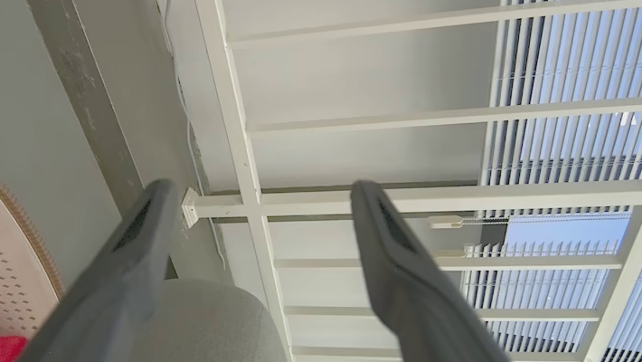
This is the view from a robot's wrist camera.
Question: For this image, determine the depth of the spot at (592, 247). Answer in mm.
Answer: I'd say 1180 millimeters.

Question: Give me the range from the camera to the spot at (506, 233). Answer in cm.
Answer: Around 116.8 centimeters.

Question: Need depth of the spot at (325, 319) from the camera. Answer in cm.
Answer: Approximately 133.7 centimeters.

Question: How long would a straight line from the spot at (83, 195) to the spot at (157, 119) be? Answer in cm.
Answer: 23.7 centimeters or so.

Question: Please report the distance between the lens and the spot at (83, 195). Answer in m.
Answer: Roughly 0.732 meters.

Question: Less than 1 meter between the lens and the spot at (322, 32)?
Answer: Yes.

